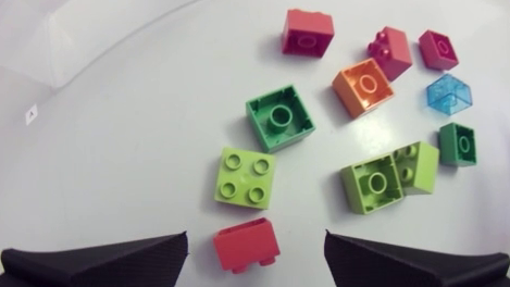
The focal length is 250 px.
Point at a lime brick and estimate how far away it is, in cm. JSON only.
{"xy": [247, 176], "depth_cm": 14.0}
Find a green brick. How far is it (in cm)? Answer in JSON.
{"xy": [282, 117], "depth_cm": 15.2}
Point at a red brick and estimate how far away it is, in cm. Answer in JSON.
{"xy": [247, 242], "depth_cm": 12.4}
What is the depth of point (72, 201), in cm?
15.2
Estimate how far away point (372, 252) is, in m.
0.070
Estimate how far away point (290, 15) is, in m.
0.139
